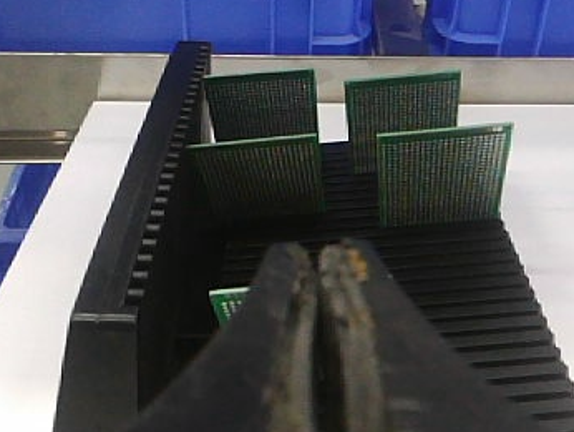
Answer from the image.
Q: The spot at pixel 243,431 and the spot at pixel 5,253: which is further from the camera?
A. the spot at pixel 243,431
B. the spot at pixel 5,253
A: B
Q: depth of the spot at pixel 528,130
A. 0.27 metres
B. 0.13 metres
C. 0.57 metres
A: C
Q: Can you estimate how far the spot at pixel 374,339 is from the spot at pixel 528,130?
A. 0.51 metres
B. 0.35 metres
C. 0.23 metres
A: A
